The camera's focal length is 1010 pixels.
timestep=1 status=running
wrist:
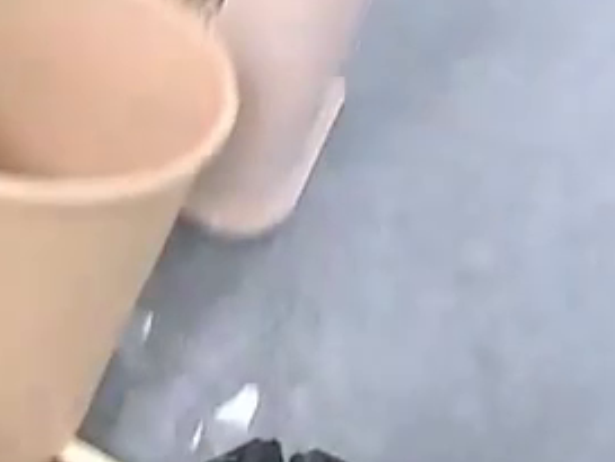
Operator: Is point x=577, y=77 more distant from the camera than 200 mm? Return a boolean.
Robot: true
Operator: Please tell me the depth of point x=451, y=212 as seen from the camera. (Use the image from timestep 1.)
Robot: 301 mm
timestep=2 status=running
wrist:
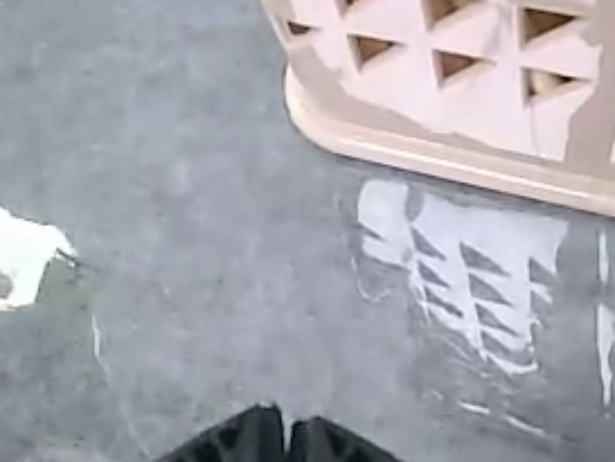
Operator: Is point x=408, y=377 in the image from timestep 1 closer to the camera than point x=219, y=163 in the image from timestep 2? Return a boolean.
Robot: false
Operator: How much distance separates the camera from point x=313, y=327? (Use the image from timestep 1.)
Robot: 271 mm
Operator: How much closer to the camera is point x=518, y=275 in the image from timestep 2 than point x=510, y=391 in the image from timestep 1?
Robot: 83 mm
